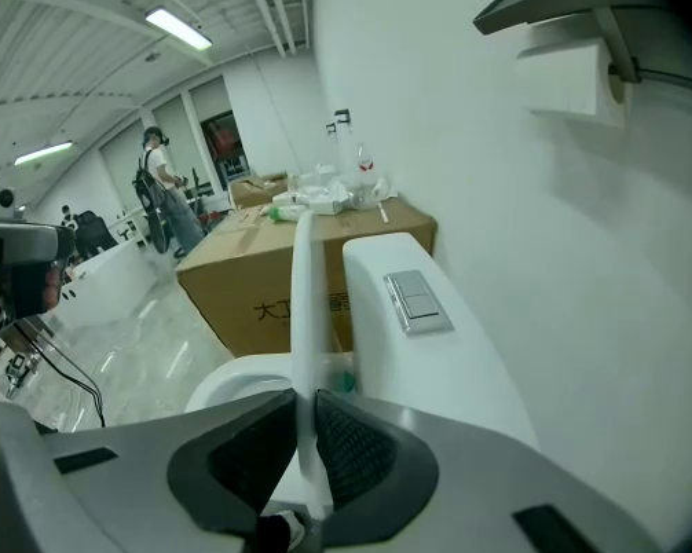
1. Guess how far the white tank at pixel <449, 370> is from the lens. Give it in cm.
Approximately 14.9 cm.
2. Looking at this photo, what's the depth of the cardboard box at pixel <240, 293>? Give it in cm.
Approximately 61.1 cm.
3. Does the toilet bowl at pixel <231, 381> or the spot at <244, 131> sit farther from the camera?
The spot at <244, 131>.
